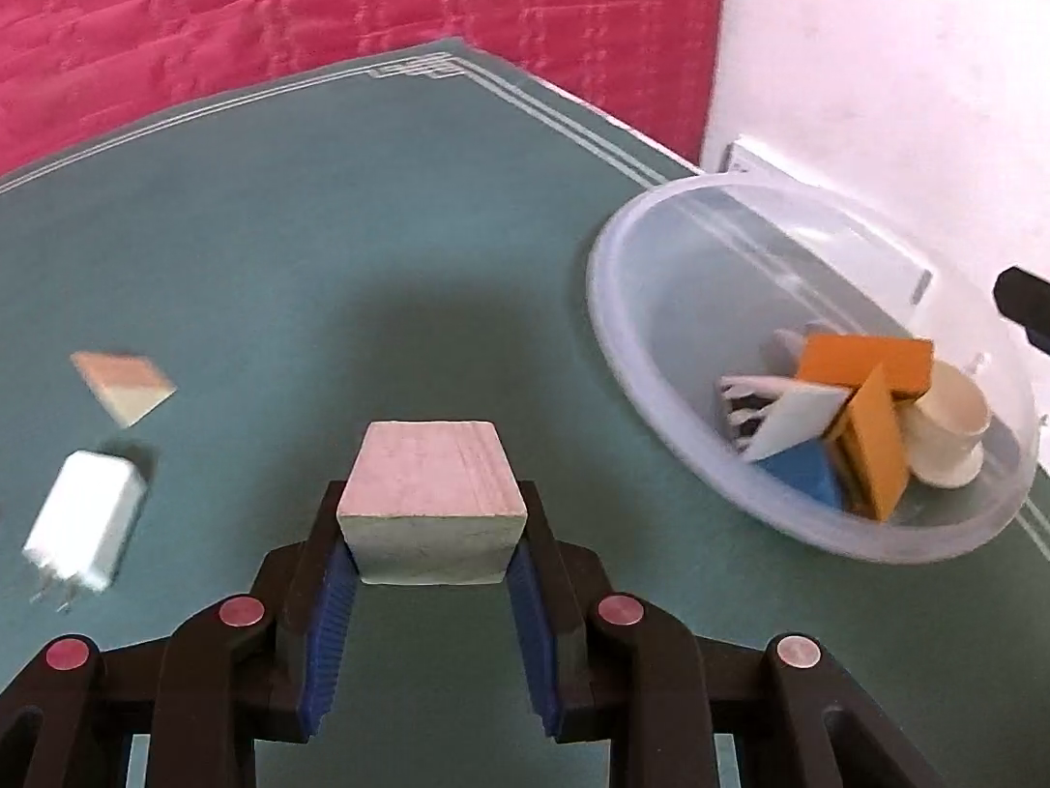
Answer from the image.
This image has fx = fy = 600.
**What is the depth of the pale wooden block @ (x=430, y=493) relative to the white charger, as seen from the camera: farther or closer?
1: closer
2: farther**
1: closer

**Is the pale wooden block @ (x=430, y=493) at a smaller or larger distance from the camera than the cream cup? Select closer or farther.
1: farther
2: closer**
2: closer

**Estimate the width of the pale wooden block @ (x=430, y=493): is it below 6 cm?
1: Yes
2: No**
1: Yes

